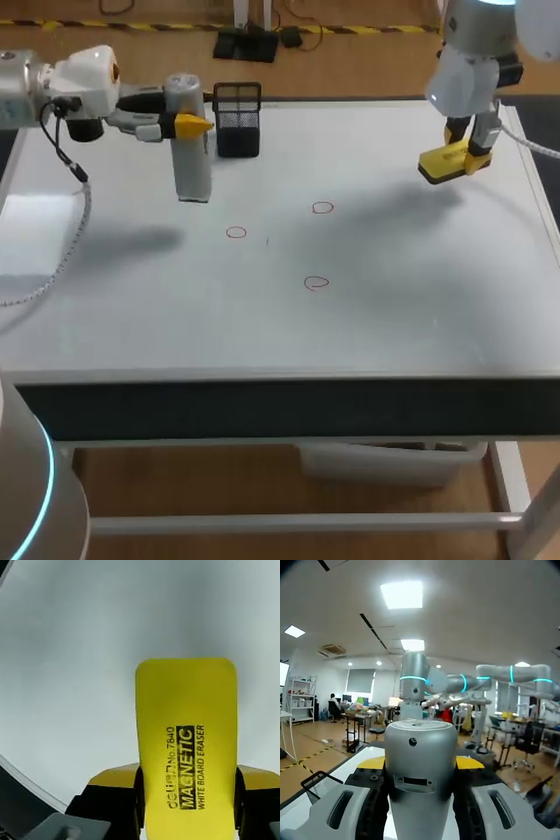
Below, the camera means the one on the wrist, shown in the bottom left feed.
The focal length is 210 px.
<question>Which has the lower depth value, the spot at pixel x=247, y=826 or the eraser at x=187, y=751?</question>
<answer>the spot at pixel x=247, y=826</answer>
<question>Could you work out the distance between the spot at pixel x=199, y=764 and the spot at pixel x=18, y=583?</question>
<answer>30.6 cm</answer>
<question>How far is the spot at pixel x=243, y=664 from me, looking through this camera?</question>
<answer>17.1 cm</answer>
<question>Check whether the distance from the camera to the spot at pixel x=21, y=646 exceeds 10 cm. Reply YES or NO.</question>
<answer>YES</answer>
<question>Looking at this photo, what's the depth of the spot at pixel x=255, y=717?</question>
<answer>17.2 cm</answer>
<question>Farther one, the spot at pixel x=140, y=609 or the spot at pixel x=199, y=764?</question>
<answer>the spot at pixel x=140, y=609</answer>
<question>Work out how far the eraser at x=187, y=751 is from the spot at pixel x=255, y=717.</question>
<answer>11.2 cm</answer>
